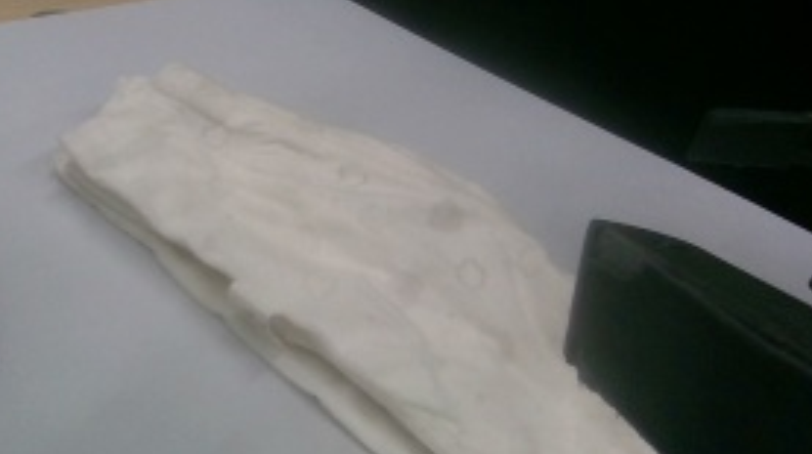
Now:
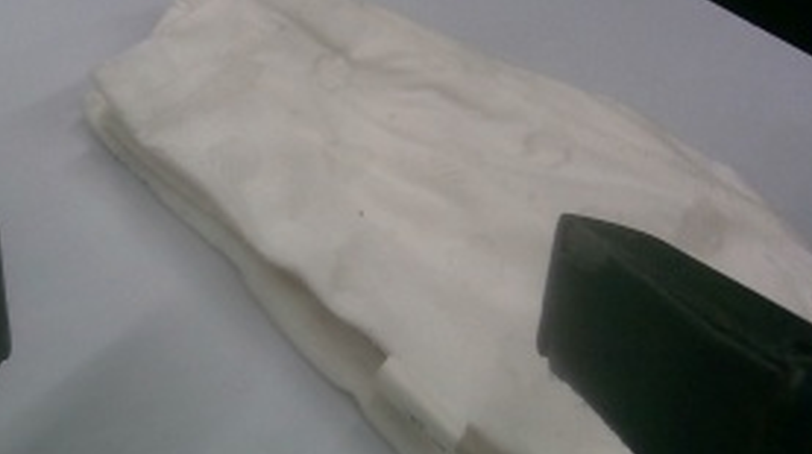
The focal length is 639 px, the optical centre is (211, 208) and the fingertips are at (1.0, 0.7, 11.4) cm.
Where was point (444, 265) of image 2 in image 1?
[280, 241]
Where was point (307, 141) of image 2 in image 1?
[197, 177]
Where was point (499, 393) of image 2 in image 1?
[301, 299]
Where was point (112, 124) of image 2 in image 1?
[72, 169]
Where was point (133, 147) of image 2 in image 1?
[85, 183]
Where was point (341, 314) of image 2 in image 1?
[206, 262]
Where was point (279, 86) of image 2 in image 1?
[179, 144]
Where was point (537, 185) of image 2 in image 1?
[341, 195]
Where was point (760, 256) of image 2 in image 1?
[485, 232]
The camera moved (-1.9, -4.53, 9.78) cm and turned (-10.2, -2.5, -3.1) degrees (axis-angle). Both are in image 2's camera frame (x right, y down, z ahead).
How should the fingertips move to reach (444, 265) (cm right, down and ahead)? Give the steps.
Same point in image 1: (280, 241)
Lens distortion: small
Corrected for the turn = (280, 241) rotated by (10.2, 2.5, 3.1) degrees = (310, 131)
Disparity in x = 310 - 444 = -134 px
Pixels from centre = 310 - 211 = 99 px
Depth = (focal length * move right - pixels from centre * move ahead) / disparity = (639 * (-1.9) - 99 * 9.78) / (-134) = (-1214.1 - 968.22) / (-134) = -2182.32 / (-134) = 16.3 cm
Right of the camera = (x - centre x) * depth / focal length = (444 - 211) * 16.3 / 639 = 5.9 cm
Down from the camera = (y - centre y) * depth / focal length = (265 - 208) * 16.3 / 639 = 1.5 cm
From the fingertips = (right, down, depth) - fingertips = (5.9, 1.5, 16.3) - (1.0, 0.7, 11.4) = (4.9, 0.8, 4.9) cm
Between the fingers? no
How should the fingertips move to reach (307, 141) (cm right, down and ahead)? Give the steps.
Same point in image 1: (197, 177)
Lens distortion: small
Corrected for the turn = (197, 177) rotated by (10.2, 2.5, 3.1) degrees = (230, 61)
Disparity in y = 61 - 141 = -80 px
Pixels from centre = 61 - 208 = -147 px
Depth = (focal length * move down - pixels from centre * move ahead) / disparity = (639 * (-4.53) - (-147) * 9.78) / (-80) = (-2894.67 - (-1437.66)) / (-80) = -1457.01 / (-80) = 18.2 cm
Right of the camera = (x - centre x) * depth / focal length = (307 - 211) * 18.2 / 639 = 2.7 cm
Down from the camera = (y - centre y) * depth / focal length = (141 - 208) * 18.2 / 639 = -1.9 cm
From the fingertips = (right, down, depth) - fingertips = (2.7, -1.9, 18.2) - (1.0, 0.7, 11.4) = (1.7, -2.6, 6.8) cm
Between the fingers? no
